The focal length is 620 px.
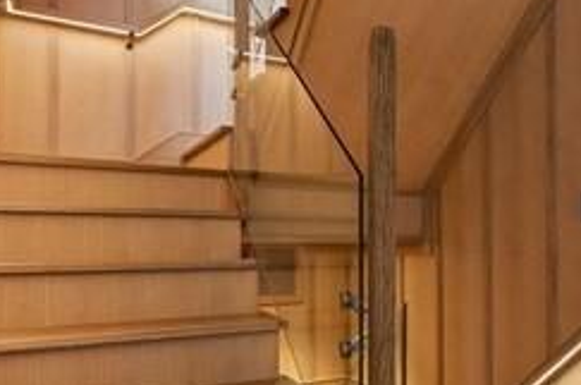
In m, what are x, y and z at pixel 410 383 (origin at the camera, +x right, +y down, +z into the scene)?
(0.76, 1.20, 3.76)

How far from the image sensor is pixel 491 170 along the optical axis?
310 centimetres

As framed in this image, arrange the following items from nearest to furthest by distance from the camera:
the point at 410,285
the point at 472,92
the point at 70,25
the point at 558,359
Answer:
the point at 558,359 → the point at 472,92 → the point at 410,285 → the point at 70,25

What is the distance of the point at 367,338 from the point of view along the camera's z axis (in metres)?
1.84

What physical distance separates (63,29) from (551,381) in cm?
377

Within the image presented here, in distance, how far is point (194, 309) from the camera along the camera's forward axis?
2.53m

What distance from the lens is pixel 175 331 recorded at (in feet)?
7.23

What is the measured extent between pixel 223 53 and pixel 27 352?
3187mm

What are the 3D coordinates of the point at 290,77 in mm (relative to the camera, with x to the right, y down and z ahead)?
(29, -476, 2709)

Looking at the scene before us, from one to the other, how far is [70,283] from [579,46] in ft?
7.29

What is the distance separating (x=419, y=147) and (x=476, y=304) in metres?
0.92

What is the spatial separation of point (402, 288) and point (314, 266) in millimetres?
1644

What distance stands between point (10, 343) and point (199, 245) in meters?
0.94

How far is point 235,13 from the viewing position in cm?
407

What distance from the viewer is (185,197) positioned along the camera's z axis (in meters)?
3.22

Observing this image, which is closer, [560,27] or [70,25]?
[560,27]

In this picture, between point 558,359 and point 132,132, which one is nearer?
point 558,359

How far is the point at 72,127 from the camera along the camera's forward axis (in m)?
4.60

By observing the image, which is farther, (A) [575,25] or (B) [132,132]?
(B) [132,132]

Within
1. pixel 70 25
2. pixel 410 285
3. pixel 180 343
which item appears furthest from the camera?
pixel 70 25

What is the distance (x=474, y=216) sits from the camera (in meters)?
3.24

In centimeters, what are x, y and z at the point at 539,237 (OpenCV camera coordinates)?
(118, 21, 276)

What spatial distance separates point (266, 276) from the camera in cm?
269
